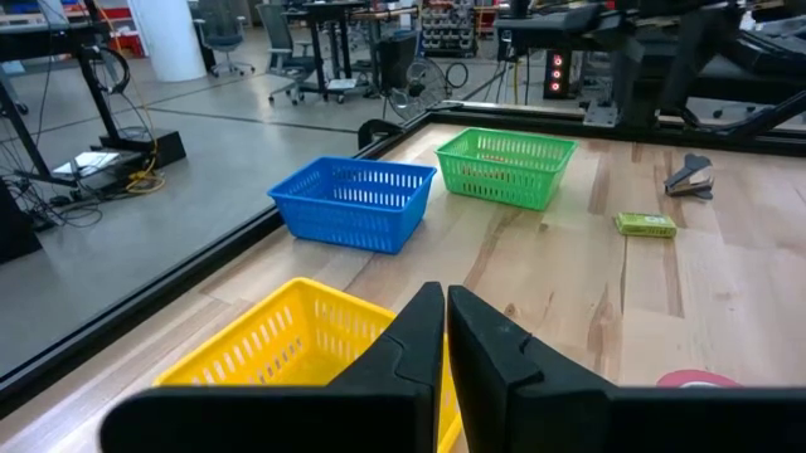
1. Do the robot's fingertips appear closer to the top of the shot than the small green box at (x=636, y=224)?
no
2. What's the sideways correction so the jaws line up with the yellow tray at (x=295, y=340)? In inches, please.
left: 3.8 inches
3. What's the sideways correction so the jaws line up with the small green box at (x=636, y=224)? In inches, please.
right: 10.2 inches
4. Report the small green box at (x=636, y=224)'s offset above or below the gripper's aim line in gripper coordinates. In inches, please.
down: 4.0 inches
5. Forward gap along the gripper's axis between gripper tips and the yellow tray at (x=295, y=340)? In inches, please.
6.8 inches
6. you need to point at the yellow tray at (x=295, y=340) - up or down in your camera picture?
down
